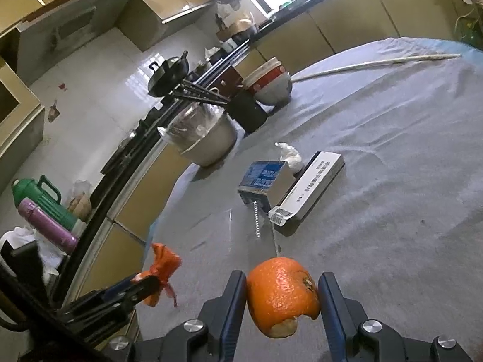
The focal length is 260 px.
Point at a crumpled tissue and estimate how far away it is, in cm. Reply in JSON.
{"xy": [290, 157], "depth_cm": 37.1}
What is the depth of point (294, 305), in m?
0.104
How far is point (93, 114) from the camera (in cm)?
107.7
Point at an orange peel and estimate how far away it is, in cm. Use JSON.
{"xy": [282, 293], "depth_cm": 10.8}
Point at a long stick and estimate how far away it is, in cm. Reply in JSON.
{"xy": [379, 64], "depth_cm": 45.3}
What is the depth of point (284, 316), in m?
0.102
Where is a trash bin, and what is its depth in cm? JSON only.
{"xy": [205, 138], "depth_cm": 58.7}
